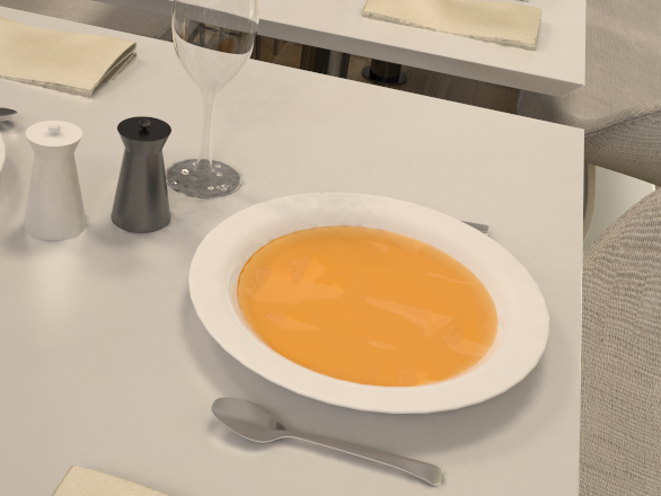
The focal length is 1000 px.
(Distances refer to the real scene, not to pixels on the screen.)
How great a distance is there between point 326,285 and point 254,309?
78mm

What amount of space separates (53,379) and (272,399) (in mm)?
173

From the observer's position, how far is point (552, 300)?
38.3 inches

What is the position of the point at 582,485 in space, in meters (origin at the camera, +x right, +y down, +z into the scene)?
(0.28, 0.26, 1.14)

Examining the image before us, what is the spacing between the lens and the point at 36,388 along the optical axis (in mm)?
780

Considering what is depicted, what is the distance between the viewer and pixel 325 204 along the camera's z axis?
1003 millimetres

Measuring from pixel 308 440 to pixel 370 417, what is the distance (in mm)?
64

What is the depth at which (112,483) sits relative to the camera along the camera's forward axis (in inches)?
26.8

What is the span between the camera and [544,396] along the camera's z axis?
2.80 feet

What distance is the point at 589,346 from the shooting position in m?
1.33

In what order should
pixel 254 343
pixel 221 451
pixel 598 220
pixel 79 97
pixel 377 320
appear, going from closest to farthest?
pixel 221 451, pixel 254 343, pixel 377 320, pixel 79 97, pixel 598 220

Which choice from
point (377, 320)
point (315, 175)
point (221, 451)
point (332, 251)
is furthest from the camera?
point (315, 175)

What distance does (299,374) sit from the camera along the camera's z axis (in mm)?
786

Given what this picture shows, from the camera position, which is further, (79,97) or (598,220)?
(598,220)

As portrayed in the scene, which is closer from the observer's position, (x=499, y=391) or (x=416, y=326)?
(x=499, y=391)

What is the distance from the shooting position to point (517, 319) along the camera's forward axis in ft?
2.91

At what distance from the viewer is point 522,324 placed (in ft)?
2.89

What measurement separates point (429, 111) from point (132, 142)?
49 cm

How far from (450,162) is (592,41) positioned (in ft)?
4.34

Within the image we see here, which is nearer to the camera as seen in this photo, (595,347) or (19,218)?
(19,218)

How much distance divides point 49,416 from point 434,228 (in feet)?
1.38

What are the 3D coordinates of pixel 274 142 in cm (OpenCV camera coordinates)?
(-7, -12, 117)

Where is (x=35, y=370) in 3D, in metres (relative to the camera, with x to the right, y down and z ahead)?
(-0.23, 0.10, 0.80)
